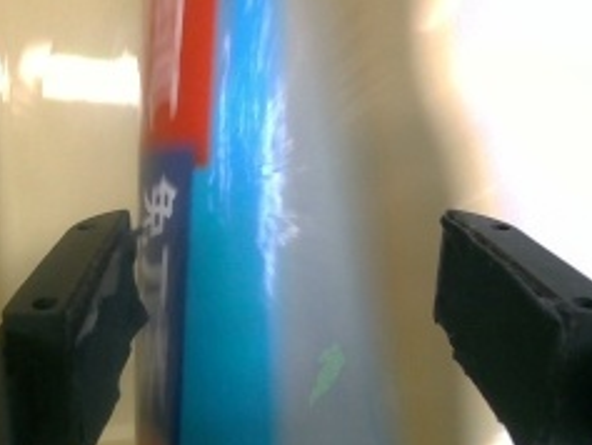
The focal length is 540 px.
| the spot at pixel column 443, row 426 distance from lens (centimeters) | 32.3 |
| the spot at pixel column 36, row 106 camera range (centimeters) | 24.9 |
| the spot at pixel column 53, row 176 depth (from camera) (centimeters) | 25.4 |
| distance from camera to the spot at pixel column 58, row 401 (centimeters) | 6.8 |
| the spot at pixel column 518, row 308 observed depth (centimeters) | 8.3 |
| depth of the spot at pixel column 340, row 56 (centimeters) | 28.6 |
